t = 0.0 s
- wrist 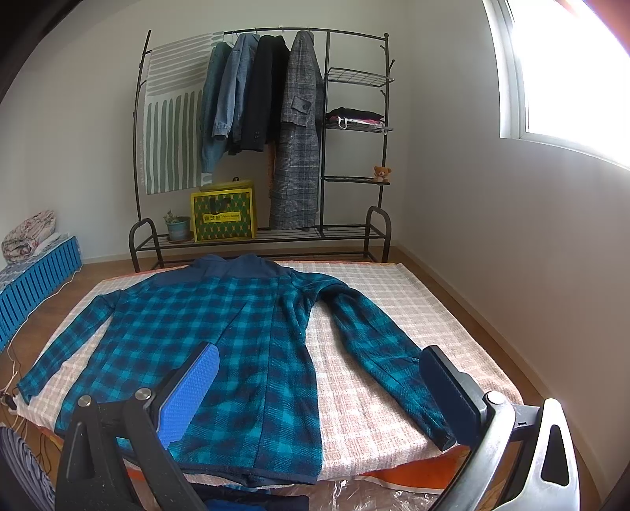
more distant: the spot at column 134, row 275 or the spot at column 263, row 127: The spot at column 263, row 127.
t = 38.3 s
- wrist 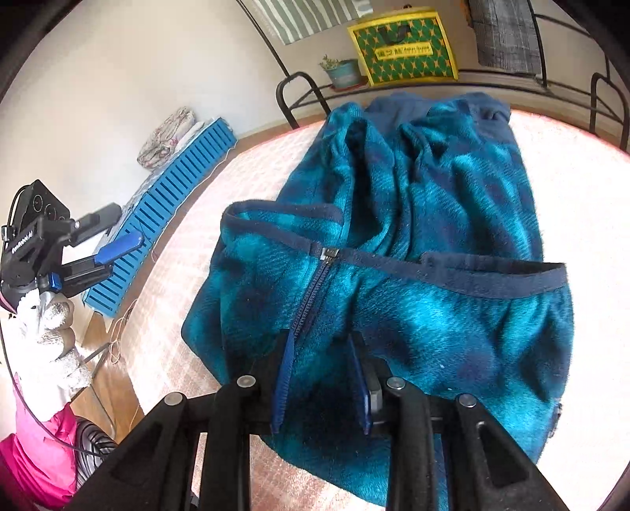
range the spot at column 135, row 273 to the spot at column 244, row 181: 58.2 inches.
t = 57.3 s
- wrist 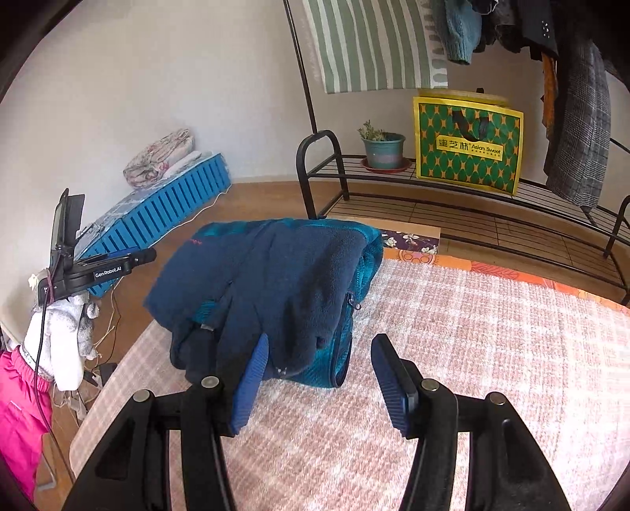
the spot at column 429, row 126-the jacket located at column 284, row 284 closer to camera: The jacket located at column 284, row 284.
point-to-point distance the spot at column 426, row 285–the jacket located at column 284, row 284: 6.8 inches.
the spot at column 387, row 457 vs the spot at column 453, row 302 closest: The spot at column 387, row 457.
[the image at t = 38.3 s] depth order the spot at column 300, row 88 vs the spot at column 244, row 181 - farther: The spot at column 300, row 88.
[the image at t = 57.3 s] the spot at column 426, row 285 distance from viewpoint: 10.9 inches.
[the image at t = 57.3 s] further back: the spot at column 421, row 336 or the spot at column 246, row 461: The spot at column 421, row 336.
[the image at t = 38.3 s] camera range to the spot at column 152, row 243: 57.0 inches.
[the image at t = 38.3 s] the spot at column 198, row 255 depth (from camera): 14.1 inches.
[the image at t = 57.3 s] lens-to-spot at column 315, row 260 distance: 9.8 inches.
